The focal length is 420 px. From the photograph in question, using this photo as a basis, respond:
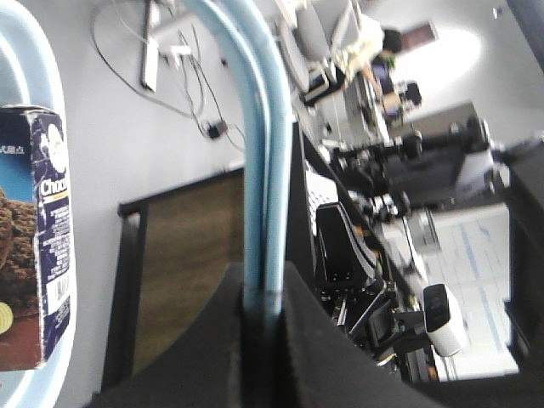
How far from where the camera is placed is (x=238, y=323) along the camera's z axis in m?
0.08

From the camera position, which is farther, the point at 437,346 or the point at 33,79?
the point at 437,346

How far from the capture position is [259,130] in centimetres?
8.4

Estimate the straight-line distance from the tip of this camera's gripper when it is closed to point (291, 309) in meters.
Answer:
0.03

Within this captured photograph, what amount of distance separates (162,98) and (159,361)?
168.8 centimetres

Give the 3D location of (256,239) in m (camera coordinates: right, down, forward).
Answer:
(-0.001, 0.012, 0.088)

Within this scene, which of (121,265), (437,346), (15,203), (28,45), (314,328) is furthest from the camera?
(121,265)

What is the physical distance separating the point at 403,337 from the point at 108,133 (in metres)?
1.41

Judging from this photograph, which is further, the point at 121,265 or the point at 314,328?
the point at 121,265

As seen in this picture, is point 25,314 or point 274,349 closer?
point 274,349

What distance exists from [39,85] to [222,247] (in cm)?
97.5

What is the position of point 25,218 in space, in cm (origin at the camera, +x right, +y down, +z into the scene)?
(-11.0, 1.5, 19.5)

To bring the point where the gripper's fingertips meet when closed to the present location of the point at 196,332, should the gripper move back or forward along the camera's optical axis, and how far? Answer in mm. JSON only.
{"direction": "back", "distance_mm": 42}

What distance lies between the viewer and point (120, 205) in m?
1.52

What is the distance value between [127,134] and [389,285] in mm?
1405

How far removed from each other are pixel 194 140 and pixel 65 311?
1.73 m

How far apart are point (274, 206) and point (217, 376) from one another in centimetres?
3.5

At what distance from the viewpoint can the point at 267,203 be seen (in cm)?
8.6

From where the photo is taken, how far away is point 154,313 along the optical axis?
4.061 feet

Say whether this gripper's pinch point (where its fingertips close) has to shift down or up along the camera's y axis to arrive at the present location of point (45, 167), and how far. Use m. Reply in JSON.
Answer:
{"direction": "up", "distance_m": 0.039}

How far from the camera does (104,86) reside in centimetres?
150.8

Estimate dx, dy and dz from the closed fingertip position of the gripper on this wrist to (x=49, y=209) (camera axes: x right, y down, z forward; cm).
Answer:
(-10.5, -1.8, 8.5)

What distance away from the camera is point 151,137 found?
5.155 feet

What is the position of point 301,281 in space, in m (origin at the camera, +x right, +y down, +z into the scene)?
(0.010, 0.024, 0.101)

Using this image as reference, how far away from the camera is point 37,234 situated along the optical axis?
19.6 centimetres

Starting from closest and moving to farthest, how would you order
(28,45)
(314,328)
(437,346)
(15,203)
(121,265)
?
(314,328) → (15,203) → (28,45) → (437,346) → (121,265)

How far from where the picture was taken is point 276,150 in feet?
0.28
